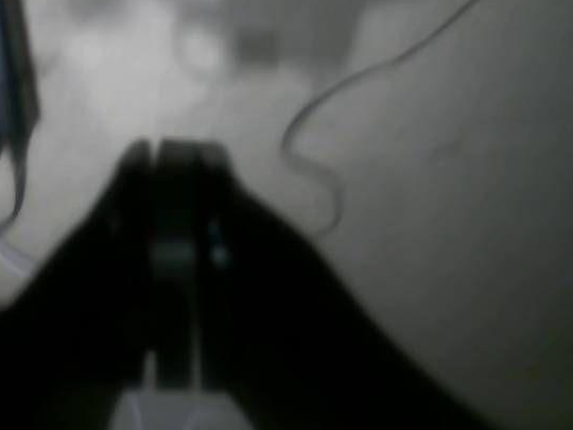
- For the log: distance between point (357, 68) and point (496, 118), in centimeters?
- 5.3 centimeters
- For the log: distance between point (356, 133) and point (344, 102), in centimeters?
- 1.2 centimeters
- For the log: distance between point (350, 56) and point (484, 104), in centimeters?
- 5.0 centimeters
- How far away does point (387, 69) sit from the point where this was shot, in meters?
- 0.195 meters
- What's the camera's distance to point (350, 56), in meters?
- 0.190 meters
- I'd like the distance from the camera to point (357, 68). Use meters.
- 0.193 meters
